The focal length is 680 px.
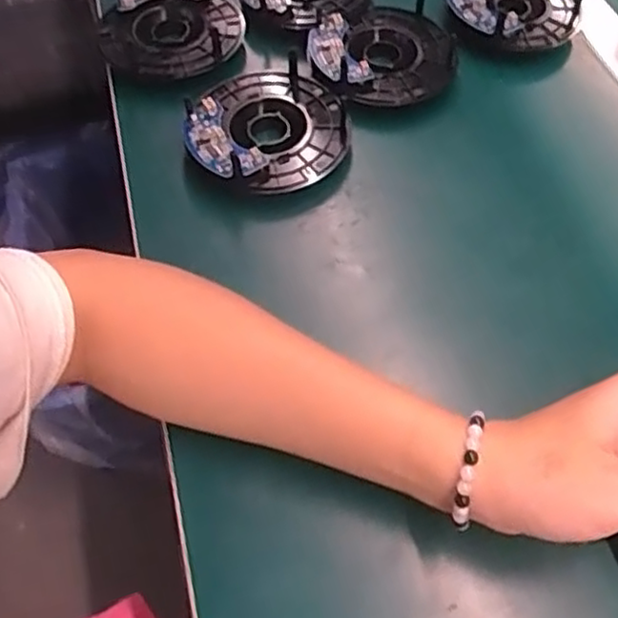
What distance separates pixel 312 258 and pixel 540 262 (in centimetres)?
13.1

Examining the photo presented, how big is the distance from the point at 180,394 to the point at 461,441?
130 mm

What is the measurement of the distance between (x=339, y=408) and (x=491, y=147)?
9.06 inches

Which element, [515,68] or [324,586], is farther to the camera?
[515,68]

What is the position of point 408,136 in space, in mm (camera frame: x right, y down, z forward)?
(66, -114, 431)

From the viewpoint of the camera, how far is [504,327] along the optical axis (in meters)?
0.366

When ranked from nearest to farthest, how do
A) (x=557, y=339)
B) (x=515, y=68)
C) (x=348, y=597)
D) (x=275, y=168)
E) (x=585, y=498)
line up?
1. (x=585, y=498)
2. (x=348, y=597)
3. (x=557, y=339)
4. (x=275, y=168)
5. (x=515, y=68)

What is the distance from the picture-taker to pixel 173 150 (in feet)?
1.412

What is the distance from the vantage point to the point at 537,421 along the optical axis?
273mm

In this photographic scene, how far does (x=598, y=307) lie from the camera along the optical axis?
365 millimetres

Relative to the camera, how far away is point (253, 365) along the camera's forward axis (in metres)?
0.302

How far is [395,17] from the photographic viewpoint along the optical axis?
1.552 feet

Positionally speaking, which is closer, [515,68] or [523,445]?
[523,445]

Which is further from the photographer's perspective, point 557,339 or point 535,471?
point 557,339

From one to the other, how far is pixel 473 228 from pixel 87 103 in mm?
783

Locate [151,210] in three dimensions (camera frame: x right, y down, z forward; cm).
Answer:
(-9.8, -6.3, 42.6)

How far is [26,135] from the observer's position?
1045 mm

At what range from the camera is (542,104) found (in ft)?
1.506

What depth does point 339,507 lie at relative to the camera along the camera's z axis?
1.043ft

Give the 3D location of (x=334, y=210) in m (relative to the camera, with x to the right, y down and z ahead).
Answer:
(0.016, -0.061, 0.405)

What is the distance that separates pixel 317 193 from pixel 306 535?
0.194 meters

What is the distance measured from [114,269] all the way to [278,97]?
0.572 feet

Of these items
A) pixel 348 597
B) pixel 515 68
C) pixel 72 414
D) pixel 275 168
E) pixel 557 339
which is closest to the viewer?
pixel 348 597
